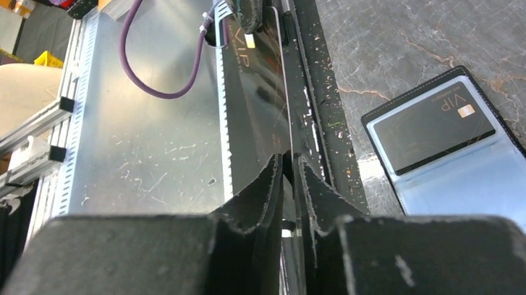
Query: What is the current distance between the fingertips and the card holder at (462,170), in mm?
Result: 171
